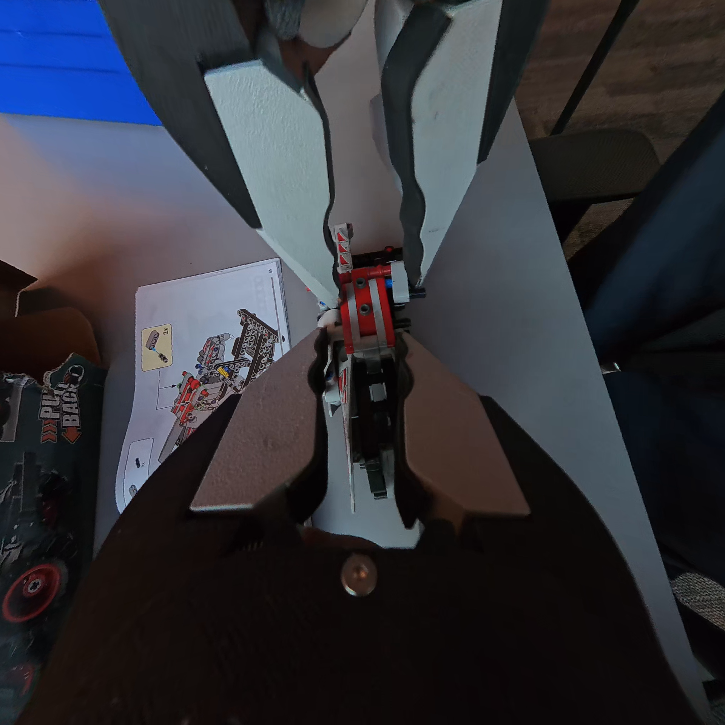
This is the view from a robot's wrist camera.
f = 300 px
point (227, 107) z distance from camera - 7.2 centimeters
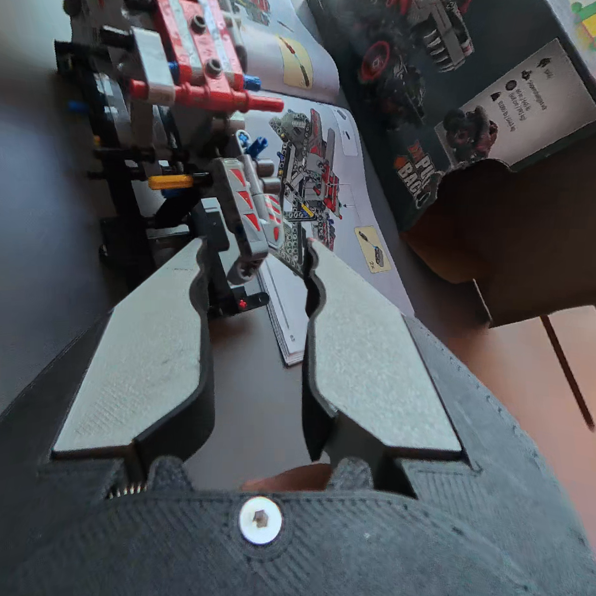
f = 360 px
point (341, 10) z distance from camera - 31.2 centimeters
